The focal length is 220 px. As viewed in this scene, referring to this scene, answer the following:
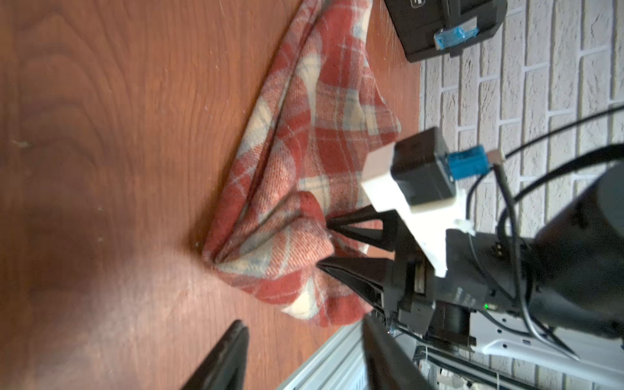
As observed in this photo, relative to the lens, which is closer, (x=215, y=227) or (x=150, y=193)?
(x=150, y=193)

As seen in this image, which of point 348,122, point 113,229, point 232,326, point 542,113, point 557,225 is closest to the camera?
point 232,326

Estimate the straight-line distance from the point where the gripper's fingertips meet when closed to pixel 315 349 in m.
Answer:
0.197

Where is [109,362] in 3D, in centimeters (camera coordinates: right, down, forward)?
(-10.1, 7.7, 11.0)

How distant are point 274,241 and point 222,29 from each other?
0.145 m

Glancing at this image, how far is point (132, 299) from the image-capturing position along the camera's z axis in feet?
0.386

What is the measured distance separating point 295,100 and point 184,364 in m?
0.197

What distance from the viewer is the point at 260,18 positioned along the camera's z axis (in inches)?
7.10

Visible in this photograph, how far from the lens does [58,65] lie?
0.095 m

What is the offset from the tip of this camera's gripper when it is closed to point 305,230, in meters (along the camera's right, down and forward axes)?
(-0.001, -0.030, 0.067)

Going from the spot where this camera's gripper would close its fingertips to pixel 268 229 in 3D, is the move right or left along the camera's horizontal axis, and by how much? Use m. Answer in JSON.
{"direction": "left", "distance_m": 0.028}

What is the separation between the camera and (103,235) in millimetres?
108

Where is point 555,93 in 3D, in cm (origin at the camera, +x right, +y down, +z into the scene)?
(59.6, -24.2, 52.4)

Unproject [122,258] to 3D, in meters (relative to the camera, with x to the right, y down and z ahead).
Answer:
(-0.097, 0.028, 0.114)

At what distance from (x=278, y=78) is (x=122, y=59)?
4.08 inches

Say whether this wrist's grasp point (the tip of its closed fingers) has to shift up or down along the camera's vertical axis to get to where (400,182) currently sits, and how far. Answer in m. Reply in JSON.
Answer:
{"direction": "up", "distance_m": 0.060}

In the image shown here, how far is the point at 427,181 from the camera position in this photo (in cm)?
11.3

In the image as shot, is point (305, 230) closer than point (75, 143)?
No

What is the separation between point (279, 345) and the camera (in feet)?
0.682

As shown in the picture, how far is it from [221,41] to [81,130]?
10.2 cm

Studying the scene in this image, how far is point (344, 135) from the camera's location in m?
0.262

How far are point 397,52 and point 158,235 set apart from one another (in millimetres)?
546

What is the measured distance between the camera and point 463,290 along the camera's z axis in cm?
16.6

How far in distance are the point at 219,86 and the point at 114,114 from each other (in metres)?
0.066

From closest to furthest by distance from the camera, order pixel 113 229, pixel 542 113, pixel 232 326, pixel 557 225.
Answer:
pixel 232 326
pixel 113 229
pixel 557 225
pixel 542 113

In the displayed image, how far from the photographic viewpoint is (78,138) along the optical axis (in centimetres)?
10.1

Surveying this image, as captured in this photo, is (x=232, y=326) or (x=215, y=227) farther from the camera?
(x=215, y=227)
